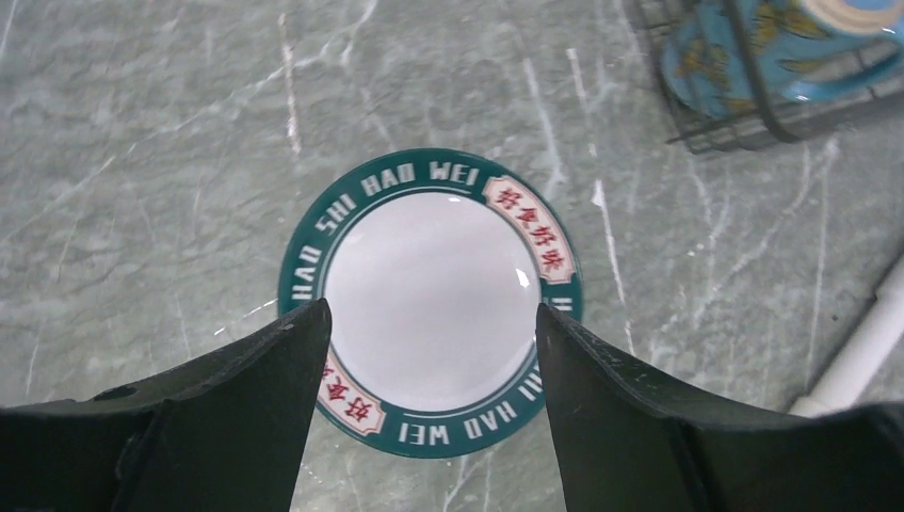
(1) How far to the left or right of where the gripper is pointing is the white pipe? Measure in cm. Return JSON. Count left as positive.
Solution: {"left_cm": -33.1}
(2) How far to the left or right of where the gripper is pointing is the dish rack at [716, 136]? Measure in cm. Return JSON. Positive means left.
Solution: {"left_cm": -22.4}
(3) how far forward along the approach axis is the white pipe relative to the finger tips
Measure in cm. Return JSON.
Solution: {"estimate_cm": 8.8}
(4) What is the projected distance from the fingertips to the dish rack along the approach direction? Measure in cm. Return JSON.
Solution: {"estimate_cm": 23.9}
